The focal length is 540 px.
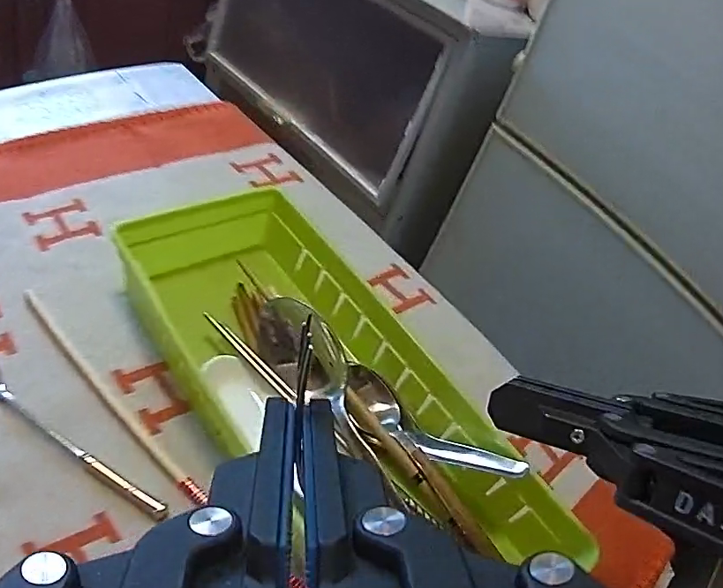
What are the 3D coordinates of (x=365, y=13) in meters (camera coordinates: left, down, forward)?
(-0.014, -0.427, 0.753)

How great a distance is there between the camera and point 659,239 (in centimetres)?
57.4

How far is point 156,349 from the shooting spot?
0.292 m

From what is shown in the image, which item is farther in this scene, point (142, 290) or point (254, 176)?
point (254, 176)

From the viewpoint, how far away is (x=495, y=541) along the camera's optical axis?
0.274 meters

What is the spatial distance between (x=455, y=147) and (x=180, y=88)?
0.433 metres

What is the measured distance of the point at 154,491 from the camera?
0.237 meters

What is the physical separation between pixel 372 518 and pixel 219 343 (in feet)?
0.784

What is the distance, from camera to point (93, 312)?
0.958ft

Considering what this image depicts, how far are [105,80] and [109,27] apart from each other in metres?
0.570

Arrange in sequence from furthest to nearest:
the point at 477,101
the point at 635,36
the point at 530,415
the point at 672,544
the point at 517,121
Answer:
the point at 477,101, the point at 517,121, the point at 635,36, the point at 672,544, the point at 530,415

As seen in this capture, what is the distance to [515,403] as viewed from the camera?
0.638 ft

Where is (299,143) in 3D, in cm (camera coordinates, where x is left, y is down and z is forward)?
(10.5, -26.3, 91.8)

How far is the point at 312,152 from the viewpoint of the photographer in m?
0.904

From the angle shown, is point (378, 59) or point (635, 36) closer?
point (635, 36)

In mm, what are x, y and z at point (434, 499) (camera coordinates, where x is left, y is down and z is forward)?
(-40, 107, 268)

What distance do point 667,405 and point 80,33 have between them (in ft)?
3.468

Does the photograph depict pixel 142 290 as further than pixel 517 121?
No

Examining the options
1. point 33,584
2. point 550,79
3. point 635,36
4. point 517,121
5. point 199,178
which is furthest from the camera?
point 517,121

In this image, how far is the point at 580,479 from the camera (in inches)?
12.54

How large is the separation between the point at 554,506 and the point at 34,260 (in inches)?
13.26

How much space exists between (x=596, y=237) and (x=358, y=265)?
382mm

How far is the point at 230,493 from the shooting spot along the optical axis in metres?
0.089
